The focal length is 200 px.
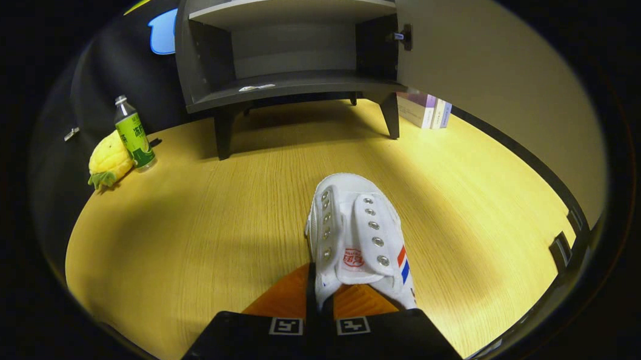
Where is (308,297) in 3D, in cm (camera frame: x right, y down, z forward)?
(-0.7, 7.7, 9.5)

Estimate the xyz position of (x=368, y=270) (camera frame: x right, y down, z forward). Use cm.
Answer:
(3.1, 6.6, 11.1)

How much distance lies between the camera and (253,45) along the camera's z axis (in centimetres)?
36.7

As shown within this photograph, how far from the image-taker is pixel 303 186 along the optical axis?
0.256 metres

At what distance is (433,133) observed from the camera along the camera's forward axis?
1.281 ft

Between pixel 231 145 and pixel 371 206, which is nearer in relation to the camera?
pixel 371 206

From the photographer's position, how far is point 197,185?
0.843 feet

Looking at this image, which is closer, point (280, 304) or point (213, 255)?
point (280, 304)

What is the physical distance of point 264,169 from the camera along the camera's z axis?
0.286 m

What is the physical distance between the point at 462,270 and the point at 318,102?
21.93 inches

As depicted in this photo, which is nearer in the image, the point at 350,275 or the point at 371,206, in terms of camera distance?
the point at 350,275

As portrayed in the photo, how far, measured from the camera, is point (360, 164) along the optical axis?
292 mm

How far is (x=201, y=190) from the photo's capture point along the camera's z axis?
0.249 m

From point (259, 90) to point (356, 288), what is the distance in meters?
0.276

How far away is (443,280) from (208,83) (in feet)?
1.487

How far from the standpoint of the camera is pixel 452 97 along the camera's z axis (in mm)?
177

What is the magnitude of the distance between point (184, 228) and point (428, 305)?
28.1 cm
